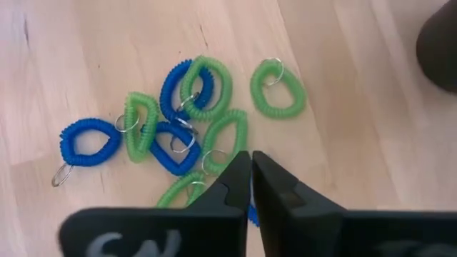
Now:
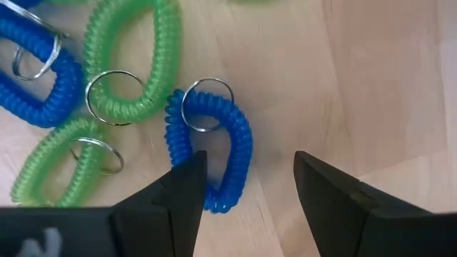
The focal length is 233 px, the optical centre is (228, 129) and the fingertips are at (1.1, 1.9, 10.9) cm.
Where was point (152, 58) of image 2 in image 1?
[233, 143]
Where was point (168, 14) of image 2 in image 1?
[242, 122]
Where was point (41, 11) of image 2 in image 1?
[188, 123]
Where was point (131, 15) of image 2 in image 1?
[225, 124]
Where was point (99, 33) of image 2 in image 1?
[211, 132]
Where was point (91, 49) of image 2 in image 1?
[206, 139]
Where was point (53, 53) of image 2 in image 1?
[192, 141]
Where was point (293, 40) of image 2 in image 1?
[302, 136]
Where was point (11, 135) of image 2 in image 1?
[159, 180]
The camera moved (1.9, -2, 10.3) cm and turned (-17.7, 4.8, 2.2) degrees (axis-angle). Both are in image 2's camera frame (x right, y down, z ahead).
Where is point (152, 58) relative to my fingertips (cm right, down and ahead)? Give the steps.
In image 1: (233, 143)
Lens distortion: small
With the camera's turn undone = (233, 143) rotated by (17.7, -4.8, -2.2) degrees = (212, 70)
Disparity in x = 212 - 152 = 60 px
Pixels from centre = 212 - 228 = -16 px
Depth = (focal length · move right - pixels from centre · move ahead) / disparity = (233 · 1.9 - (-16) · 10.3) / 60 = (442.7 - (-164.8)) / 60 = 607.5 / 60 = 10.1 cm
Right of the camera = (x - centre x) · depth / focal length = (152 - 228) · 10.1 / 233 = -3.3 cm
Down from the camera = (y - centre y) · depth / focal length = (58 - 129) · 10.1 / 233 = -3.1 cm
Offset = (right, down, depth) - fingertips = (-3.3, -3.1, 10.1) - (1.1, 1.9, 10.9) = (-4.4, -5.0, -0.8) cm
Would the fingertips close on that exact spot? no
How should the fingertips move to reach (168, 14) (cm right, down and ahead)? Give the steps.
In image 1: (242, 122)
Lens distortion: small
With the camera's turn undone = (242, 122) rotated by (17.7, -4.8, -2.2) degrees = (221, 47)
Disparity in x = 221 - 168 = 53 px
Pixels from centre = 221 - 228 = -7 px
Depth = (focal length · move right - pixels from centre · move ahead) / disparity = (233 · 1.9 - (-7) · 10.3) / 53 = (442.7 - (-72.1)) / 53 = 514.8 / 53 = 9.7 cm
Right of the camera = (x - centre x) · depth / focal length = (168 - 228) · 9.7 / 233 = -2.5 cm
Down from the camera = (y - centre y) · depth / focal length = (14 - 129) · 9.7 / 233 = -4.8 cm
Offset = (right, down, depth) - fingertips = (-2.5, -4.8, 9.7) - (1.1, 1.9, 10.9) = (-3.6, -6.7, -1.2) cm
Would the fingertips close on that exact spot? no
